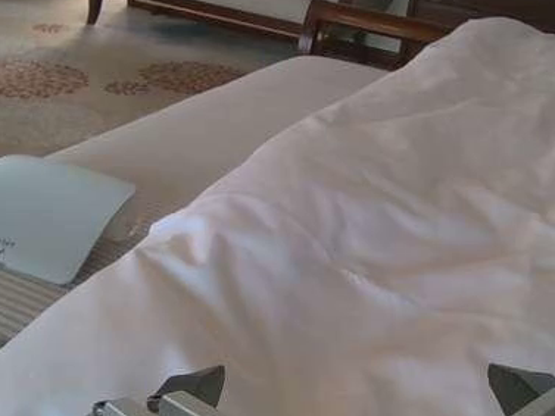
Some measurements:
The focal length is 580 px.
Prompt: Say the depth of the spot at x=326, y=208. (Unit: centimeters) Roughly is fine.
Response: Around 42 centimeters

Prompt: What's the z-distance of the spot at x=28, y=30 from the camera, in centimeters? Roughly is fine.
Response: Around 333 centimeters

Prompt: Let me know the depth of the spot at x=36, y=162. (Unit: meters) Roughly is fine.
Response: Around 0.73 meters

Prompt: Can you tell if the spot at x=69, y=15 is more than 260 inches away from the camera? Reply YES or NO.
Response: NO

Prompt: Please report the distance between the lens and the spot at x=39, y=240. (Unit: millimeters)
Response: Around 651 millimeters

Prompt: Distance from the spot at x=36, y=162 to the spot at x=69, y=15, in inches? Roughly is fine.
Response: Around 133 inches

